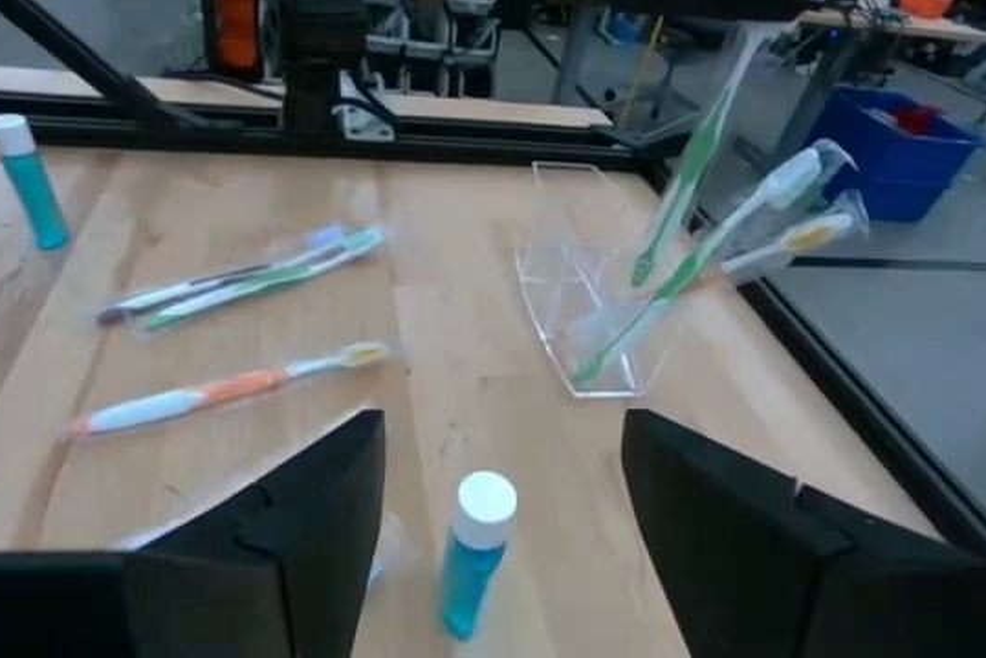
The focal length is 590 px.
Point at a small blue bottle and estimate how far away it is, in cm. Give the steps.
Location: (10, 132)
Edge pixels: (2, 114), (60, 247)
Size in pixels = √((60 - 2)² + (247 - 114)²) = 145 px
Actual size ≈ 9.4 cm
Distance from the camera = focal length · actual size / size in pixels = 590 · 9.4 / 145 = 38.2 cm
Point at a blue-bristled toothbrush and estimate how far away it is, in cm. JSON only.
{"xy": [787, 182], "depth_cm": 28.7}
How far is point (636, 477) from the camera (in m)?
0.100
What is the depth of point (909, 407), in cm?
173.9
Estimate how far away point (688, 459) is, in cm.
8.3
